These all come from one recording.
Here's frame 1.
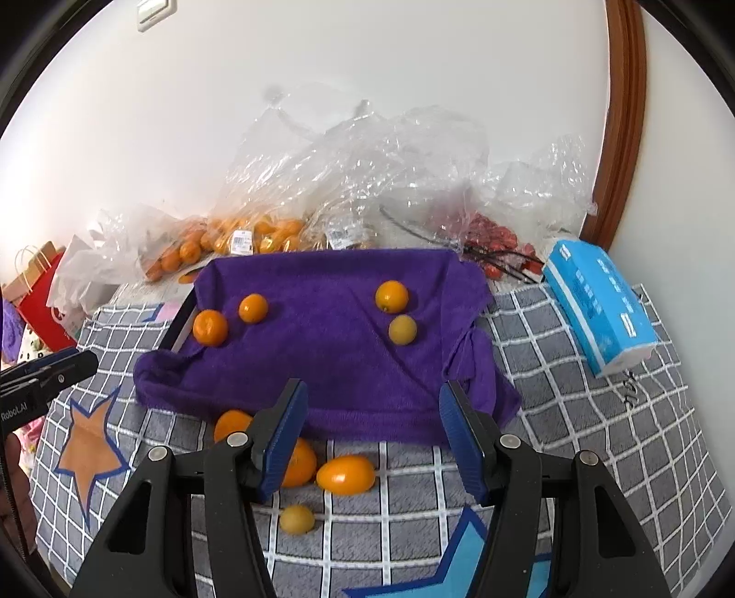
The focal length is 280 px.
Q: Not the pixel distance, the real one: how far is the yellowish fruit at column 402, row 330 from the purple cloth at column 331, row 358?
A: 72 mm
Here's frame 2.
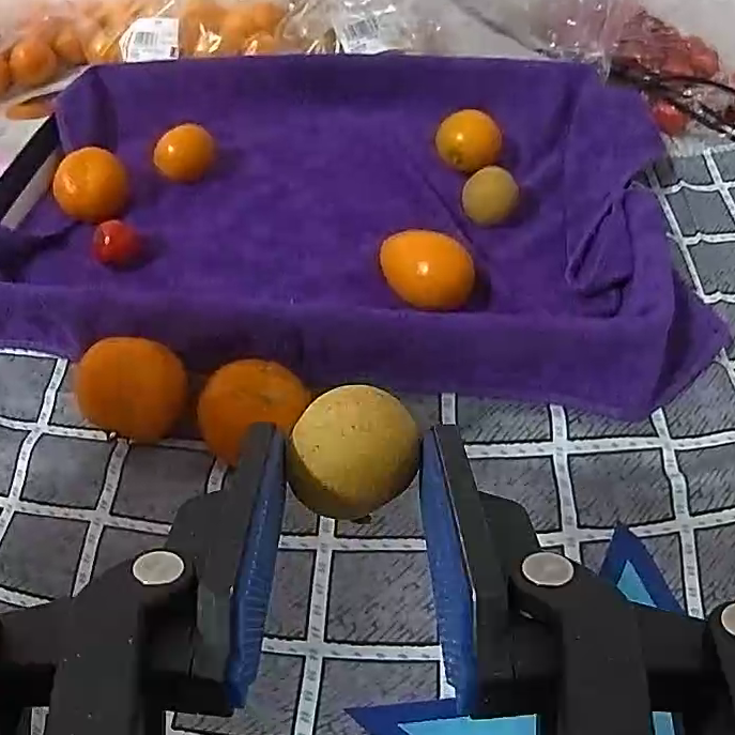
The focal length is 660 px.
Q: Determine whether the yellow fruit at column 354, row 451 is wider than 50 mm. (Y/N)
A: N
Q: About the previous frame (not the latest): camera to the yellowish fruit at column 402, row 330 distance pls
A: 261 mm
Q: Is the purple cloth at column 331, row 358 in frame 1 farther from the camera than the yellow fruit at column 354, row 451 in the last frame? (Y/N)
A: Y
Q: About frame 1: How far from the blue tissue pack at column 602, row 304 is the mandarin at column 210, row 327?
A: 402 mm
